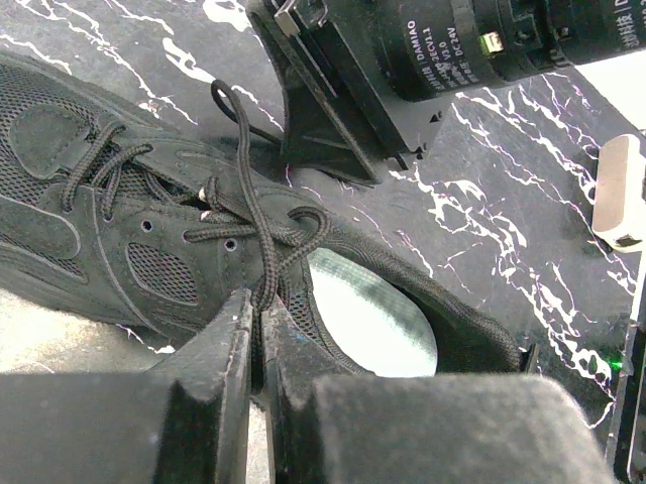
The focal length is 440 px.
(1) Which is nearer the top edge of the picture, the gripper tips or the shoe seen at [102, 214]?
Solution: the shoe seen at [102, 214]
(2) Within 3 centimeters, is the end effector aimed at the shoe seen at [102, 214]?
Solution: no
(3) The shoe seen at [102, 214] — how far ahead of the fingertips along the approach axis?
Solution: 25 millimeters
